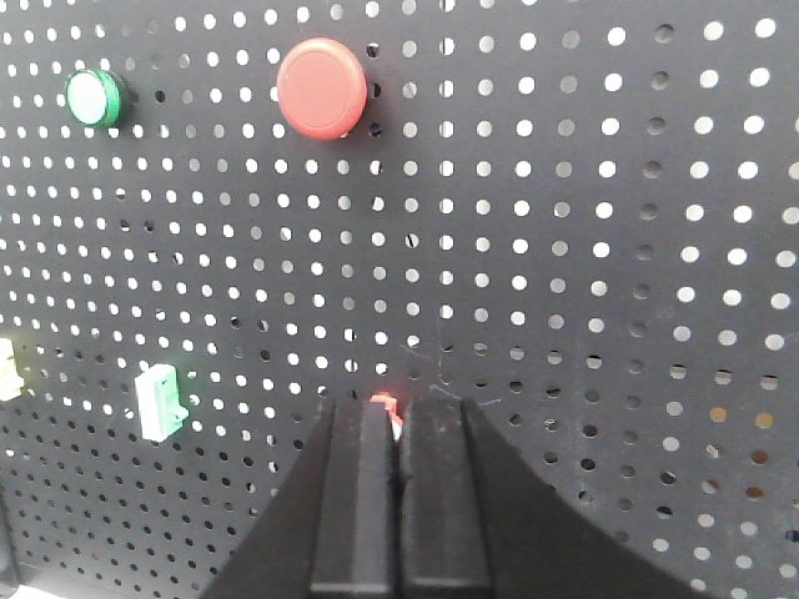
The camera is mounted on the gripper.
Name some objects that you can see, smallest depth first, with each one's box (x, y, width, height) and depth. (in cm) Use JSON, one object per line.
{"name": "black perforated panel", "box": [0, 0, 799, 599], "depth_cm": 24.8}
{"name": "red round knob", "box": [277, 37, 90, 103], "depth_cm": 24.8}
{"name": "green round knob", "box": [66, 70, 61, 59], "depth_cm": 29.5}

